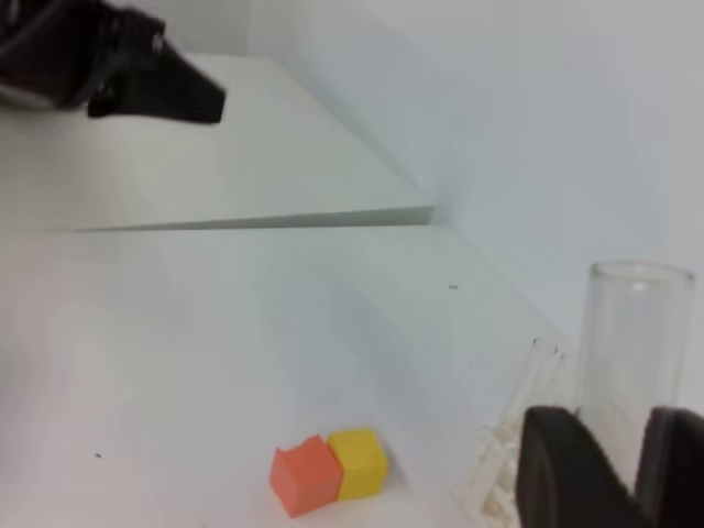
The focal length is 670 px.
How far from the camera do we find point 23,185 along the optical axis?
2.585 feet

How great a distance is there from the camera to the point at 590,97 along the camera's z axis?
0.69 meters

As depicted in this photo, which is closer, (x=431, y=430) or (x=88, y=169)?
(x=431, y=430)

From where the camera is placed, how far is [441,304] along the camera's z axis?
74.3 centimetres

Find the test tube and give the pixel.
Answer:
[633,351]

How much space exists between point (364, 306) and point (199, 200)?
27.4 cm

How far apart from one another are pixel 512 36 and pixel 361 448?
0.55 meters

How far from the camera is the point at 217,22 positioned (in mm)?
1542

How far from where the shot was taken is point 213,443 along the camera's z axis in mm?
518

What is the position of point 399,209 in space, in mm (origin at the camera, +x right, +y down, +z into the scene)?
(84, -104, 940)

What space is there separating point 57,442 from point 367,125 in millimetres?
771

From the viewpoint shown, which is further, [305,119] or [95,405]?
[305,119]

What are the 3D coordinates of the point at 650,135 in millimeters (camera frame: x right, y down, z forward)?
(290, -138, 630)

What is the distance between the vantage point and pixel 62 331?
58.6 cm

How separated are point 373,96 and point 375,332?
1.793ft

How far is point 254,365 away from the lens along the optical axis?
601 mm

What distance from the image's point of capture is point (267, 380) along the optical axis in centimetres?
58.8

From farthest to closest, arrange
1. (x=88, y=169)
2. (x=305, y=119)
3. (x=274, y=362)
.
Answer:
(x=305, y=119)
(x=88, y=169)
(x=274, y=362)
